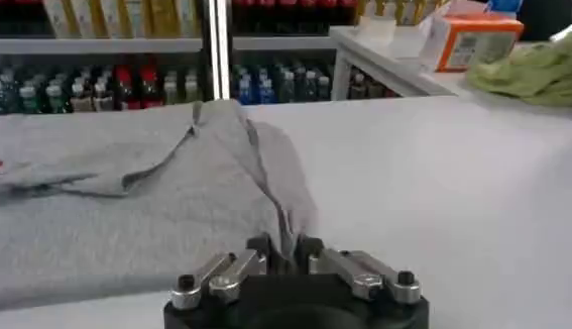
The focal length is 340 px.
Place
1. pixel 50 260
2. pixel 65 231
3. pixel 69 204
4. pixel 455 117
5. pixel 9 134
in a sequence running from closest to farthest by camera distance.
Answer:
1. pixel 50 260
2. pixel 65 231
3. pixel 69 204
4. pixel 9 134
5. pixel 455 117

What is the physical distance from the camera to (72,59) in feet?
3.873

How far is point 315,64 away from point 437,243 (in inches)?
44.95

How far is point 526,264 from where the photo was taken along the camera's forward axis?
0.232 metres

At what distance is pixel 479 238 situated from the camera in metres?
0.251

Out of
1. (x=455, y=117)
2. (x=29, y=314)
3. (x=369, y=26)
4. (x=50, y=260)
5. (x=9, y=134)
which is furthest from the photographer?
(x=369, y=26)

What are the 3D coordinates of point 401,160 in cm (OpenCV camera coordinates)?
(11.5, -0.3, 33.9)

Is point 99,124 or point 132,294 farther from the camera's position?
point 99,124

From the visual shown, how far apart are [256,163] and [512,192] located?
23.6 cm

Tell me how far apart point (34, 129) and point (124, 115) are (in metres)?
0.087

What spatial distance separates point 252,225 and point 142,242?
0.075 m

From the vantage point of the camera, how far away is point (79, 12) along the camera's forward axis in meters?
0.953

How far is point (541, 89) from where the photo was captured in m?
0.515

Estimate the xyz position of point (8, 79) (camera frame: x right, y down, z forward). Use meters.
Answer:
(-0.859, -0.264, 1.009)

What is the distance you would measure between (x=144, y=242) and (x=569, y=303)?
272 mm

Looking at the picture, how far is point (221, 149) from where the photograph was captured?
0.325 metres

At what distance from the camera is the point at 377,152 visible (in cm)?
34.9

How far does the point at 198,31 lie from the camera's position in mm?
1054

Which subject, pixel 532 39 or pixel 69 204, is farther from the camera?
pixel 532 39

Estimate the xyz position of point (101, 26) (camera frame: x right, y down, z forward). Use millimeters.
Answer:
(-555, -413, 992)

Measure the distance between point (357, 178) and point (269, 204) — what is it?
94 millimetres

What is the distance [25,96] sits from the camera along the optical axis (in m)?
1.021
